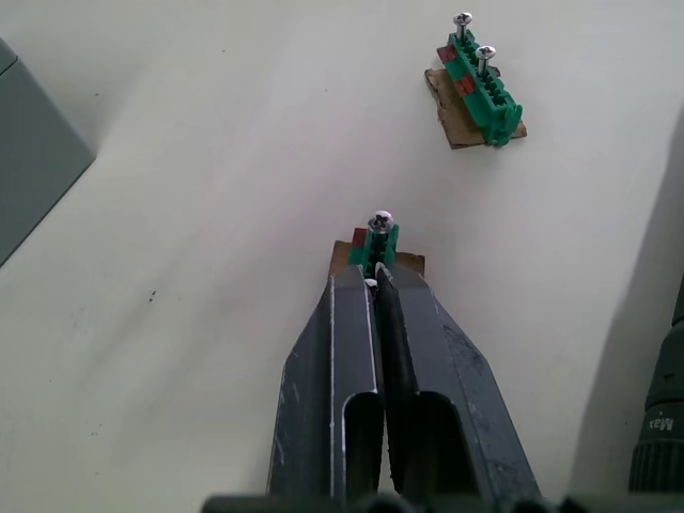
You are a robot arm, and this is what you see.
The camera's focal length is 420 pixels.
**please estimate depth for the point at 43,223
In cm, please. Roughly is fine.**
~14 centimetres

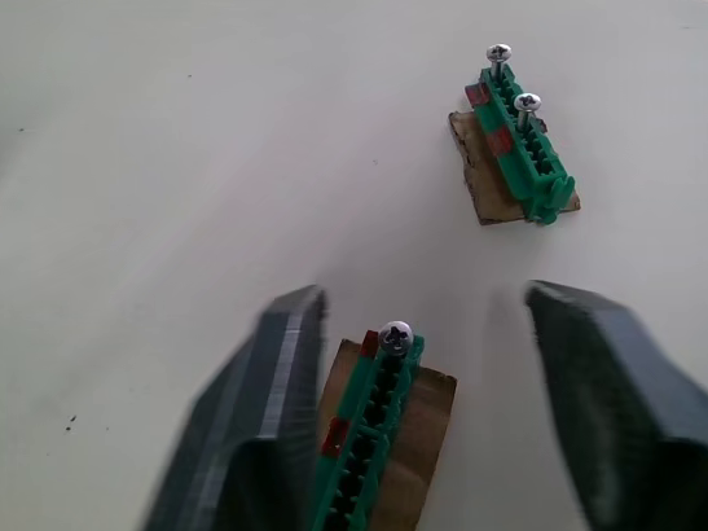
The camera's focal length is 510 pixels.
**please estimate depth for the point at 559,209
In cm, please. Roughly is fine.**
~13 centimetres

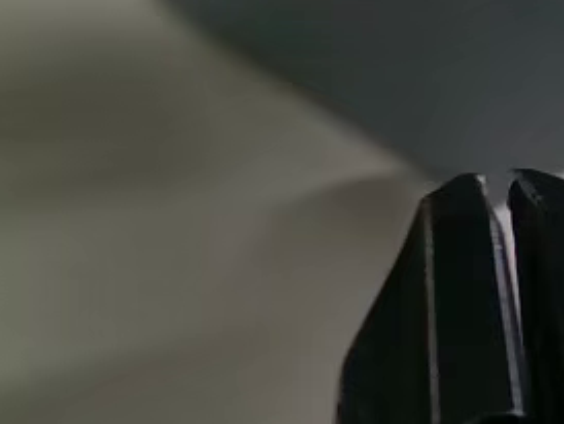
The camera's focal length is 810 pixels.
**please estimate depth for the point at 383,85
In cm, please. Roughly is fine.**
~12 centimetres

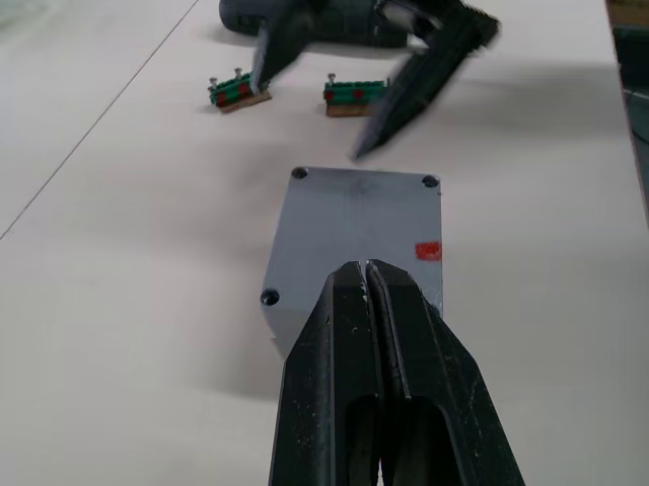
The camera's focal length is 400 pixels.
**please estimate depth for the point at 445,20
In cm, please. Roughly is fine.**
~17 centimetres

